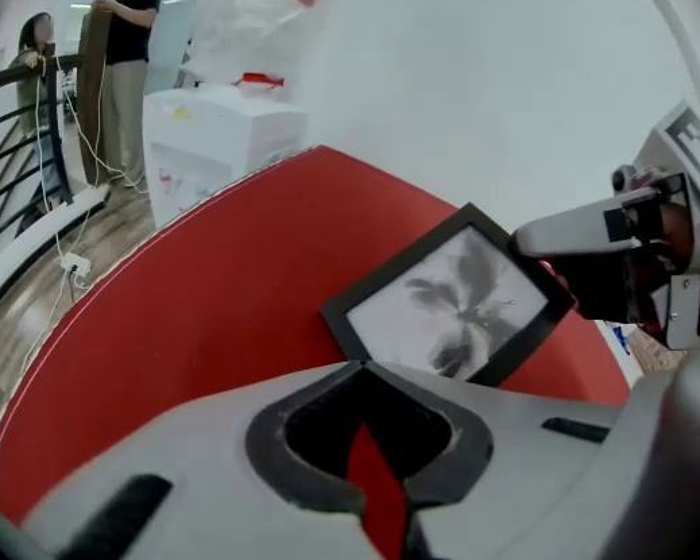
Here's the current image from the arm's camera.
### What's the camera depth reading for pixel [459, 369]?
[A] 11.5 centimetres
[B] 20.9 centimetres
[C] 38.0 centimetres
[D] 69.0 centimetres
[A]

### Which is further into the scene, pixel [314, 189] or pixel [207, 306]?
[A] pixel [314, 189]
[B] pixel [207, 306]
[A]

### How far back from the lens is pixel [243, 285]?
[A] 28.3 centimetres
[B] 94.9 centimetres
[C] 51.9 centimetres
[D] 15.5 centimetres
[D]

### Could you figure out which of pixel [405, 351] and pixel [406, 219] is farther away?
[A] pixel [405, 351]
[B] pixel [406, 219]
[B]

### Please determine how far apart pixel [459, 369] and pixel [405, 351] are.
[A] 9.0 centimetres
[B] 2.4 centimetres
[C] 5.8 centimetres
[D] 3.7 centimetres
[D]

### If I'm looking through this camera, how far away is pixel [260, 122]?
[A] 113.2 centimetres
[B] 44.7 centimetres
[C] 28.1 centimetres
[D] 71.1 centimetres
[C]

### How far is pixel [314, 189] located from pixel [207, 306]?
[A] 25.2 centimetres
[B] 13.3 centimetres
[A]

